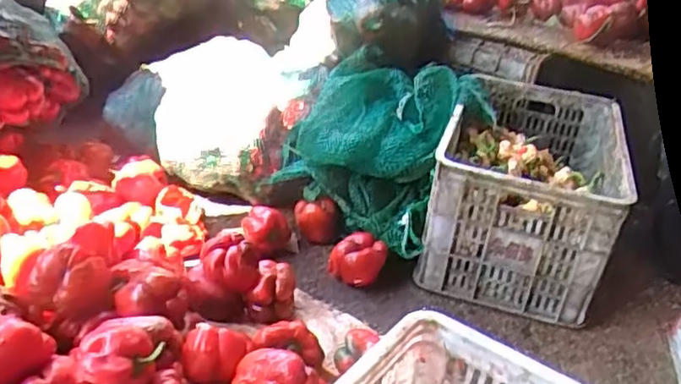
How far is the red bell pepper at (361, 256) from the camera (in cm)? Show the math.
Opposite edges: (371, 233), (343, 283)
Real span: about 11.1 cm
Span in the image = sqrt((371 - 343)^2 + (283 - 233)^2) = 57 px
Focal length: about 650 px
Depth = focal length * real span / span in the image = 650 * 11.1 / 57 = 126.6 cm
